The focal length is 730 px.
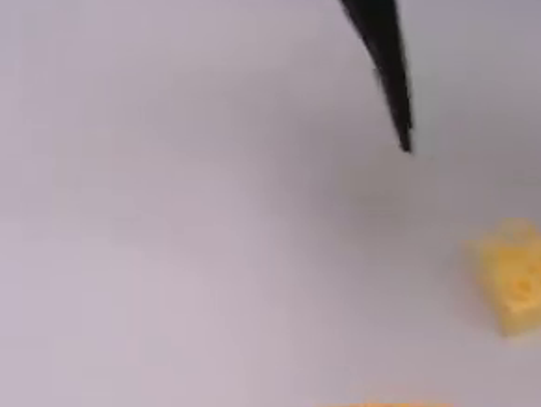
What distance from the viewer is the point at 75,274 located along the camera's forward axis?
342 mm

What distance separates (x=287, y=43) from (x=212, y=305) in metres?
0.186

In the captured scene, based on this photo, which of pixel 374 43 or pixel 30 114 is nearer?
pixel 374 43

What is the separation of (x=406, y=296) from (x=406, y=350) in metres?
0.027

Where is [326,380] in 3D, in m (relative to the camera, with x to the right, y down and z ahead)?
(0.023, 0.072, 0.292)

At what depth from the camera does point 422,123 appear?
0.385 m

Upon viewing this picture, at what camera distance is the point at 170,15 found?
1.546ft

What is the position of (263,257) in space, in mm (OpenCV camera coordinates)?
(-3, 25, 338)

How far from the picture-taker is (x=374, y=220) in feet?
1.131

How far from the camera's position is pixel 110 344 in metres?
0.314

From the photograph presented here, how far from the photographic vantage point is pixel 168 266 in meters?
0.339

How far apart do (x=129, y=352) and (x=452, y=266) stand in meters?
0.148

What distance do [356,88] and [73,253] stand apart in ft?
0.576

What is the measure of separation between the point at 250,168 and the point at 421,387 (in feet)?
0.484

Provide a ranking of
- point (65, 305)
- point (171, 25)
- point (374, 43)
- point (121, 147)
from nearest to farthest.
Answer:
point (374, 43) < point (65, 305) < point (121, 147) < point (171, 25)

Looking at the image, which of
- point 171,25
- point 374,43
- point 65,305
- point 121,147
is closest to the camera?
point 374,43

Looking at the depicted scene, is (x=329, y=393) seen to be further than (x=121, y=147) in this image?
No

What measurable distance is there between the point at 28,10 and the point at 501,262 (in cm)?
35.0

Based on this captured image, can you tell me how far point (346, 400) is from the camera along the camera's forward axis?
285 mm

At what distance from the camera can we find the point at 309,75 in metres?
0.419

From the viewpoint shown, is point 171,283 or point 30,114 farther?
point 30,114

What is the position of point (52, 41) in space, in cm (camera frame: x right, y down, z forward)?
(-13.3, -9.8, 46.5)

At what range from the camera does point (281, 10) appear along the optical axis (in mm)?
463
